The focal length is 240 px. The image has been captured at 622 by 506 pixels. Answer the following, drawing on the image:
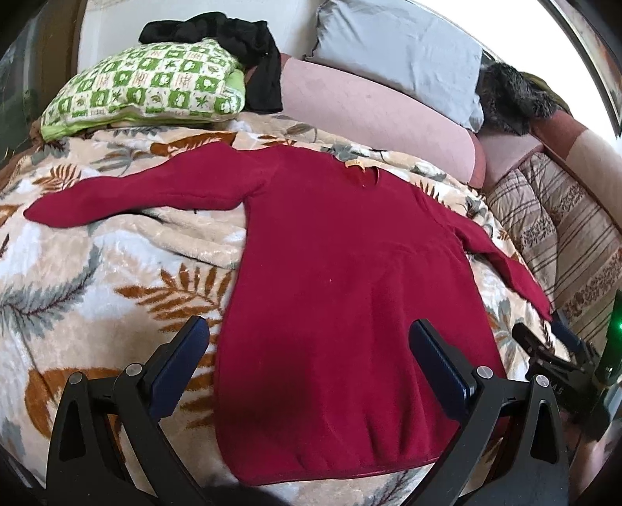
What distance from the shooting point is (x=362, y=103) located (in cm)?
51.7

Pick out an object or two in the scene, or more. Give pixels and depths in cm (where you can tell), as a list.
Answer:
- green checked pillow (143, 88): 29.3 cm
- black garment (234, 41)
- leaf-patterned blanket (115, 280): 16.8 cm

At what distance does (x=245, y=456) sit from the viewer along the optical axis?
0.389 feet

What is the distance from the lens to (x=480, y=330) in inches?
10.37

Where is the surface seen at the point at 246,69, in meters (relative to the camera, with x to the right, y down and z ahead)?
(-0.172, -0.495, 0.498)

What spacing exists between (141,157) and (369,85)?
0.58 meters

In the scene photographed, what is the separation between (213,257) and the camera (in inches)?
8.89

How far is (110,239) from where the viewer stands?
0.615 ft

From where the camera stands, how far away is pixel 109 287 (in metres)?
0.16

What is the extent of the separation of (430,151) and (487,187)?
0.964 ft

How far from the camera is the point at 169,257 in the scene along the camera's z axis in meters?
0.22

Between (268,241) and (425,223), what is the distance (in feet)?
0.97

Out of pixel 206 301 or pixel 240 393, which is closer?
pixel 240 393

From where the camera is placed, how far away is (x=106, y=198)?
214 millimetres

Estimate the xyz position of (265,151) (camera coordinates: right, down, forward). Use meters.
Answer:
(-0.082, -0.182, 0.404)

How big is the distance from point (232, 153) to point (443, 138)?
588mm

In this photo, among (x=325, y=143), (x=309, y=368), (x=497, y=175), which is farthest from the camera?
(x=497, y=175)

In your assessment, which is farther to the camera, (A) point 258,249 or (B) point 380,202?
(B) point 380,202
